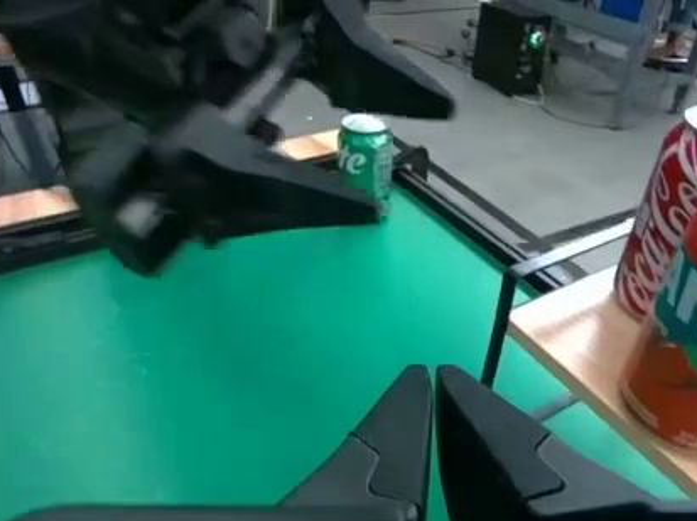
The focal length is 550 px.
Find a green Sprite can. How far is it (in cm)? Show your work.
Position in the image: (365, 140)
Edges: (338, 164), (392, 164)
Apparent size = 392 − 338 = 54 px
Physical size ≈ 6.4 cm
Depth = focal length × physical size / apparent size = 550 × 6.4 / 54 = 65.2 cm
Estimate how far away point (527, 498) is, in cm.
6.0
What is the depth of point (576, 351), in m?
0.322
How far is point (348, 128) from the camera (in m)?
0.628
